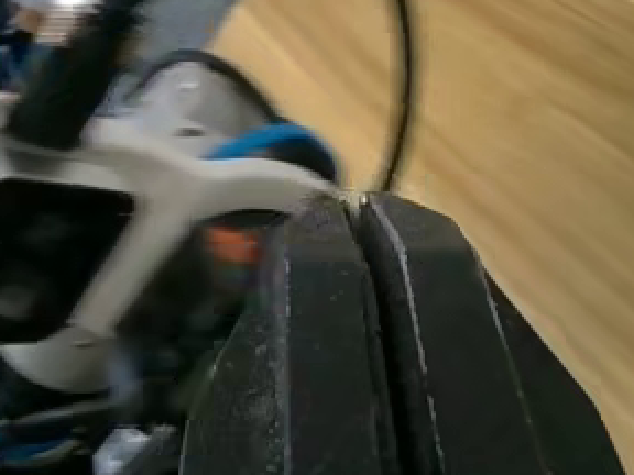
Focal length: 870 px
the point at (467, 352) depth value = 7.1 centimetres.
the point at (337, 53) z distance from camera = 59.0 centimetres.
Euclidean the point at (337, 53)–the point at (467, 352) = 53.7 centimetres.
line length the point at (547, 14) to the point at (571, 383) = 40.8 centimetres.
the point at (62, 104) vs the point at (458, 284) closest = The point at (458, 284).
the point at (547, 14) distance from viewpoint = 44.6 centimetres.
